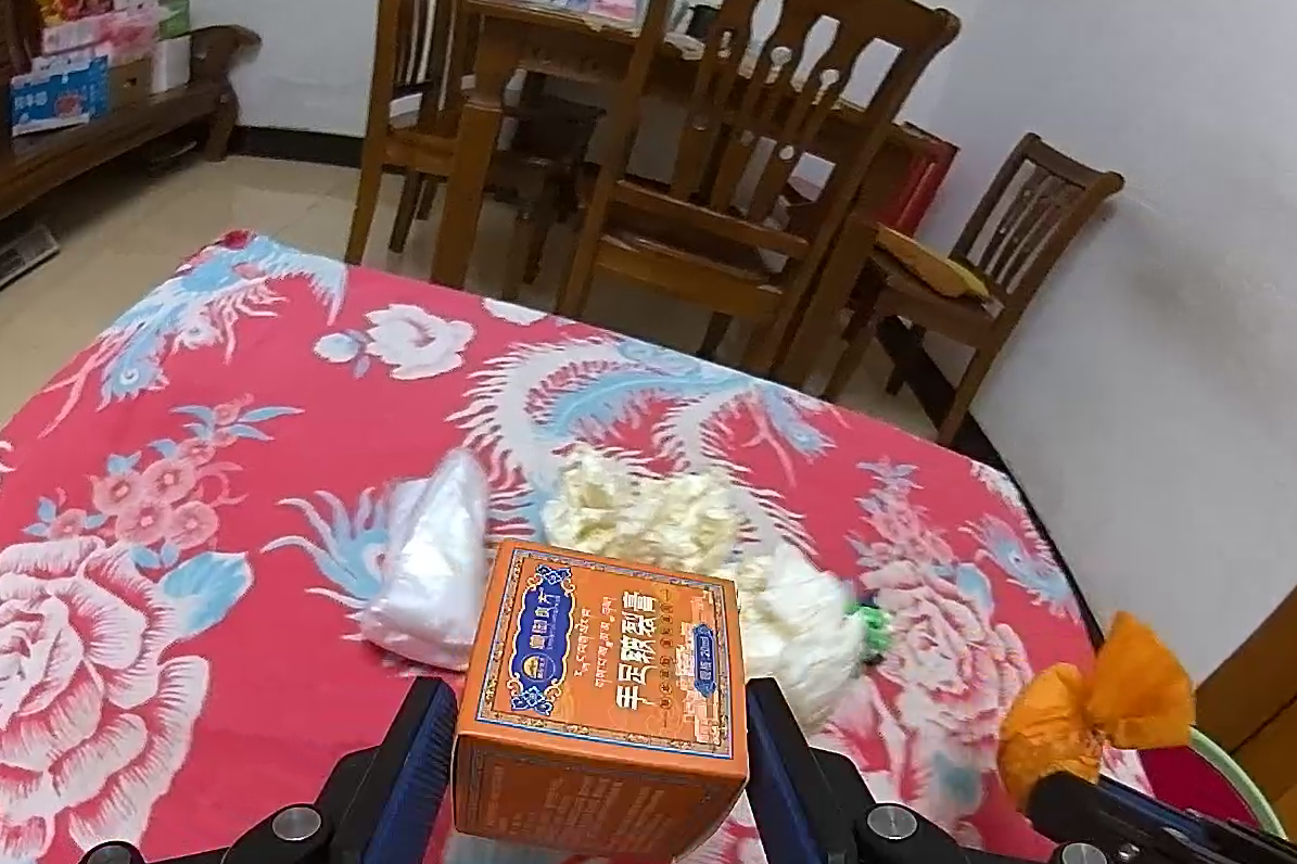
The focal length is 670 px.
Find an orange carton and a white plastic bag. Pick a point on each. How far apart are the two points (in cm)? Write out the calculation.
Orange carton: pixel (601, 710), depth: about 10.3 cm
White plastic bag: pixel (427, 608), depth: about 18.9 cm
Gap across the image: about 5.1 cm
Depth gap = 18.9 - 10.3 = 8.6 cm
Straight-line distance = sqrt(gap across the image^2 + depth gap^2) = sqrt(5.1^2 + 8.6^2) = 10.0 cm
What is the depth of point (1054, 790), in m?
0.144
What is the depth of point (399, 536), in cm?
21.0
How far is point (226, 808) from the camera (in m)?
0.147
